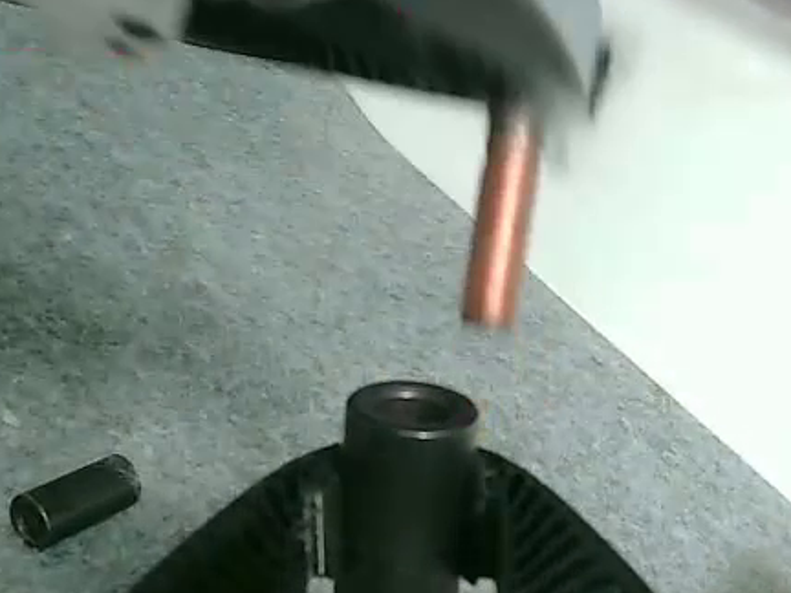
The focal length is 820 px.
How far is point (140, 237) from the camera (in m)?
0.399
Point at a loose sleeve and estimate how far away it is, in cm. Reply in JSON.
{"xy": [72, 500], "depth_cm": 24.7}
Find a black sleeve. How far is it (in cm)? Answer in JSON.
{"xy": [405, 520], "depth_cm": 11.3}
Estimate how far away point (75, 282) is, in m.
0.350
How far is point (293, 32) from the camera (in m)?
0.124
